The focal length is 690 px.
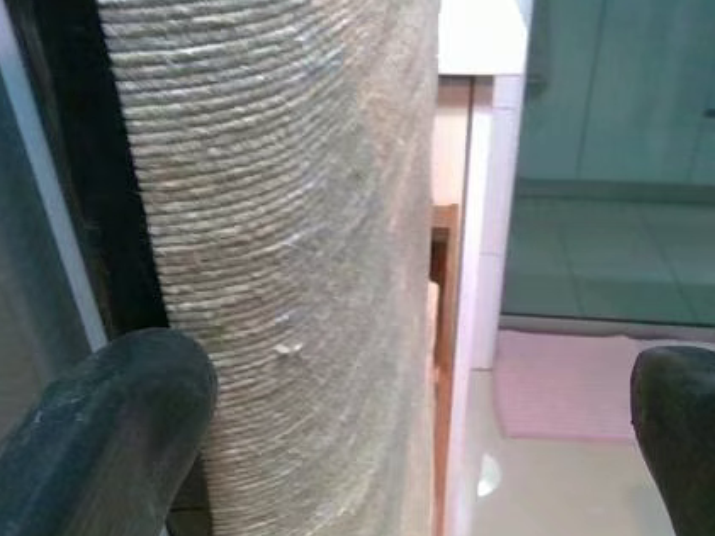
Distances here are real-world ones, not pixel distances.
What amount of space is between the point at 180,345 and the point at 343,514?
0.206 ft

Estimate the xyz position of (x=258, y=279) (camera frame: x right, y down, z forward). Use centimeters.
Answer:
(-1.5, 0.2, 10.3)

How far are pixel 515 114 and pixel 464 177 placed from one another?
17.83 inches

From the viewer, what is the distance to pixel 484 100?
1.934 feet

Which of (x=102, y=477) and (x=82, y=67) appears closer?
(x=102, y=477)

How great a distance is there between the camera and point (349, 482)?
0.14 metres

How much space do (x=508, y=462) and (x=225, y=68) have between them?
1061 mm

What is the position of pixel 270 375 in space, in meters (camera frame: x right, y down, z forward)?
(-0.014, 0.018, 0.111)

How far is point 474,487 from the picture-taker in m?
1.03

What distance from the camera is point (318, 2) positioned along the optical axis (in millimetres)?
99

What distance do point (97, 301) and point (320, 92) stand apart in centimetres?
5.3

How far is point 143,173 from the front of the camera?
0.305 ft

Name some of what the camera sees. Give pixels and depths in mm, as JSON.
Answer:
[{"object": "cloth", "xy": [289, 233], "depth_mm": 104}]

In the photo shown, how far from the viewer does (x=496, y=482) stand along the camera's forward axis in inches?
40.73

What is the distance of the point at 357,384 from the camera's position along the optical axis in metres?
0.13

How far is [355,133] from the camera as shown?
11.6 cm

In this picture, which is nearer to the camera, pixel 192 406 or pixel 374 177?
pixel 192 406

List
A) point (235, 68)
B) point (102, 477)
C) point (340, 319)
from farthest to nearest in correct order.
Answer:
point (340, 319) → point (235, 68) → point (102, 477)
